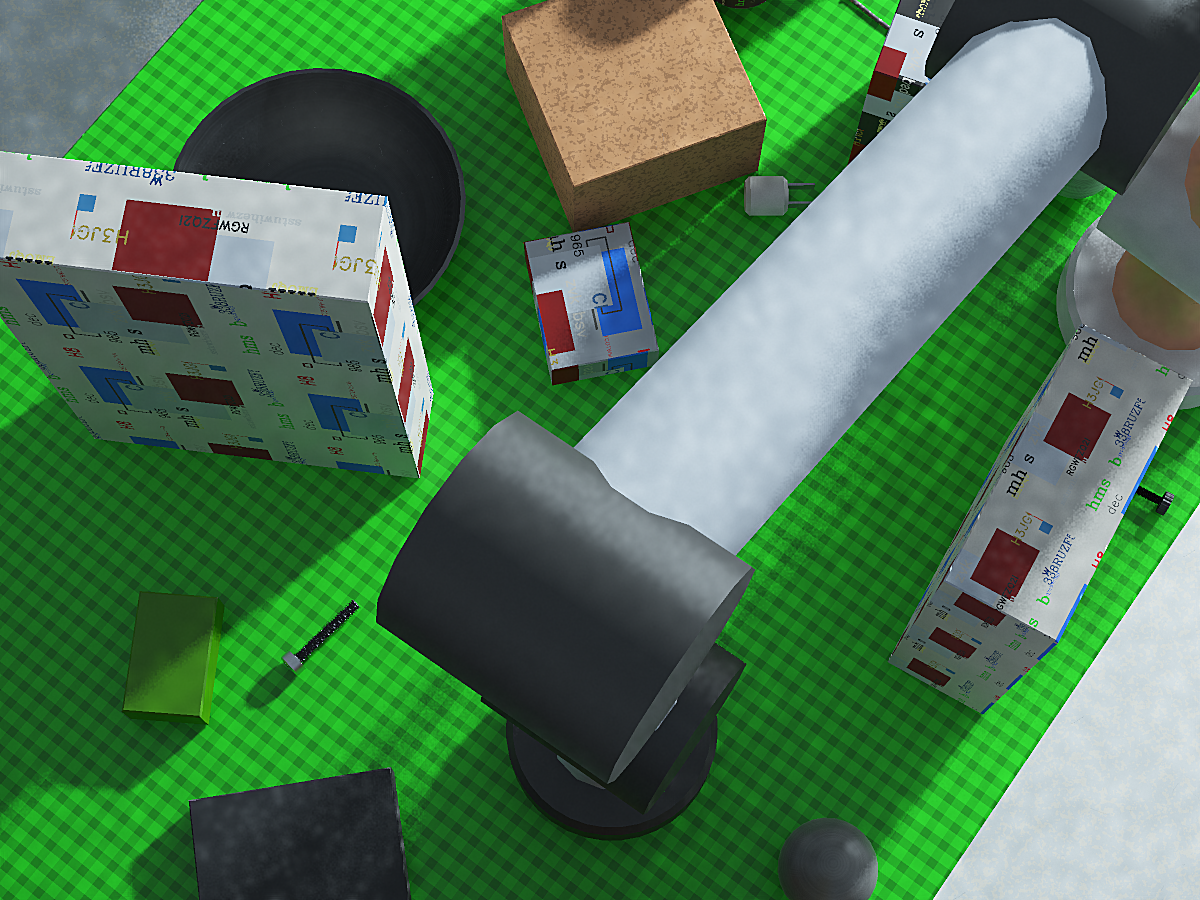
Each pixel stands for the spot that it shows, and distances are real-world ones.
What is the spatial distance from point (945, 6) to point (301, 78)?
0.404m

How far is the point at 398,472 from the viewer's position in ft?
4.103

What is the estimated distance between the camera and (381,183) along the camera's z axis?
4.302ft

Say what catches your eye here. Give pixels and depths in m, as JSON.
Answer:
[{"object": "bolt", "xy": [316, 640], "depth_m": 1.217}, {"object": "ball", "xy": [827, 862], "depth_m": 1.134}]

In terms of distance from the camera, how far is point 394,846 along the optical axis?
1171mm

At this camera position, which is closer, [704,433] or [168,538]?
[704,433]

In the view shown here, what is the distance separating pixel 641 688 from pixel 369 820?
53.0 cm

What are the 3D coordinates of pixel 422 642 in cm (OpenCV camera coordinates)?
(-6.2, 6.8, 72.0)

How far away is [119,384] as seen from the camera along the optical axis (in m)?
1.150

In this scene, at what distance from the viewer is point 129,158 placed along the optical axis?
1322 millimetres

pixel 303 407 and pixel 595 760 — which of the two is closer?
pixel 595 760

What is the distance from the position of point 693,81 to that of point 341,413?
308 mm

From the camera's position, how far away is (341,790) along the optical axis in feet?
3.873

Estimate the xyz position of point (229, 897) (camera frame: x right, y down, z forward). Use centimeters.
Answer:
(-21.1, 25.4, 116.2)

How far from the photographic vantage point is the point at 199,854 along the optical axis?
1.169 meters

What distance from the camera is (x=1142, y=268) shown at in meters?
1.196

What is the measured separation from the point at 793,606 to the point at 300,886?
0.334 meters

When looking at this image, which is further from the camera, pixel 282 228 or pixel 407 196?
pixel 407 196
